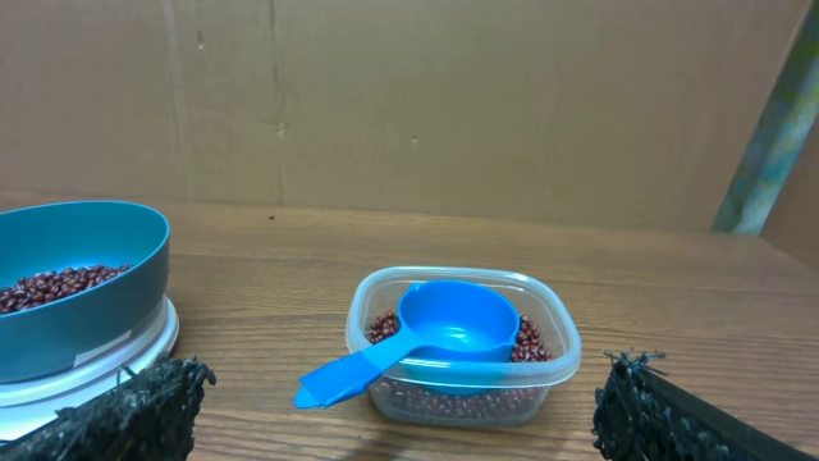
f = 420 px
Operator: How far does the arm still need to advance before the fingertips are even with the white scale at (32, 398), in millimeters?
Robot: 118 millimeters
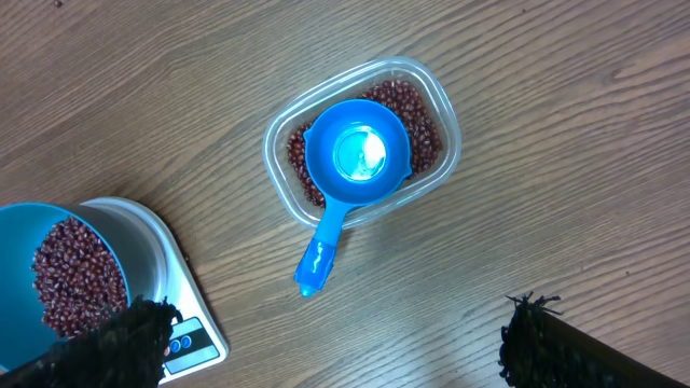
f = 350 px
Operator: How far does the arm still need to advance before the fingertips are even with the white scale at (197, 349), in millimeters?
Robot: 207 millimeters
